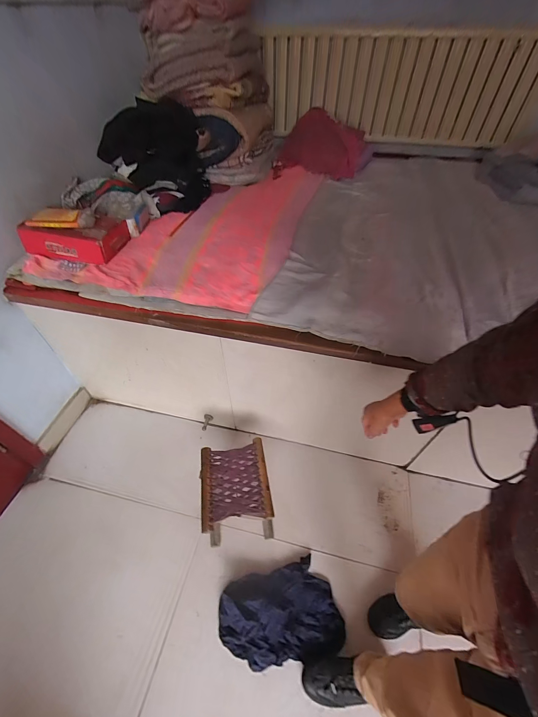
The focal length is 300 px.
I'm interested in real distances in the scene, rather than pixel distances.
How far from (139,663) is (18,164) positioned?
73.71 inches

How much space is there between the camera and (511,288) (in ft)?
3.285

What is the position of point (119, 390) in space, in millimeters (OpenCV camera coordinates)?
(-729, 157, 1446)

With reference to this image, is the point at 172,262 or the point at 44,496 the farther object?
the point at 44,496

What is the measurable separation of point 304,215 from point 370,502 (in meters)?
1.327

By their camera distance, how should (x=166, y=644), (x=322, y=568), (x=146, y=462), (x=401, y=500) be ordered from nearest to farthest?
(x=166, y=644)
(x=322, y=568)
(x=401, y=500)
(x=146, y=462)

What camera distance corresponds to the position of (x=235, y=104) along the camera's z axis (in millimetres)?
1584

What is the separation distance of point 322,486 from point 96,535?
0.925m

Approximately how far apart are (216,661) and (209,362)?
0.925 m

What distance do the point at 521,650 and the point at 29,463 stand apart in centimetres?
161.9

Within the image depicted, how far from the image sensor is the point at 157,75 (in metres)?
1.534

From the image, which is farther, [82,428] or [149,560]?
[82,428]

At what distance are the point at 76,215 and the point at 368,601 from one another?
1.696 metres

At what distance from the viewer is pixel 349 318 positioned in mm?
903

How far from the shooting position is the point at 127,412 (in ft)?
4.936

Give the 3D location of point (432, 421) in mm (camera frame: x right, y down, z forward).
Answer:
(290, 113, 529)

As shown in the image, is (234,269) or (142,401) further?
(142,401)

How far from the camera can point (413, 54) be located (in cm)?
168.8

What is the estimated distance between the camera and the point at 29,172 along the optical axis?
49.42 inches

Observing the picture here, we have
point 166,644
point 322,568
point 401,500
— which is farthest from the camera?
point 401,500

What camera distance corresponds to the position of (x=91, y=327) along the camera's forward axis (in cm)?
109.3

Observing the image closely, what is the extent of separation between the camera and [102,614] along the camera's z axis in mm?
1020

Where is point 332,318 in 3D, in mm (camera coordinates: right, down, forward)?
(192, -123, 906)
